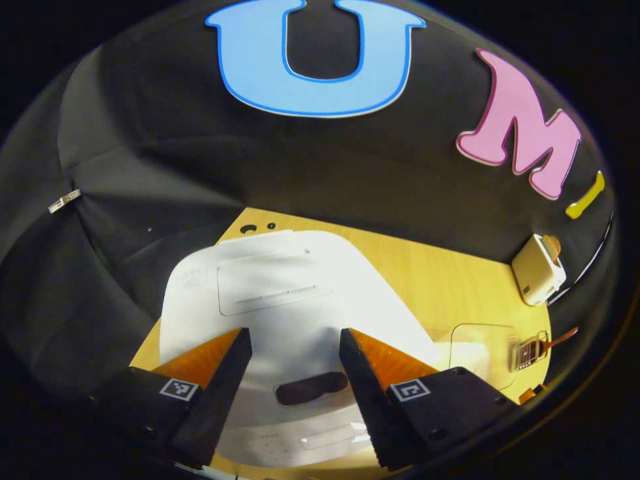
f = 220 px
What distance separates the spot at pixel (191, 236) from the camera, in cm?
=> 59.3 centimeters.
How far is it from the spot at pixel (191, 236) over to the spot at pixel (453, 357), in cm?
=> 78.8 centimeters.
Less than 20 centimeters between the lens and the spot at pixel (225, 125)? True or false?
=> False.
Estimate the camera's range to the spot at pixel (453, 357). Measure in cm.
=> 30.1 centimeters.
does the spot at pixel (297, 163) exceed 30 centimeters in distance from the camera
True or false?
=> True.
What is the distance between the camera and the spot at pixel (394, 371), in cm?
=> 9.1 centimeters.
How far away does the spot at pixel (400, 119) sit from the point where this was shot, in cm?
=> 27.6 centimeters.
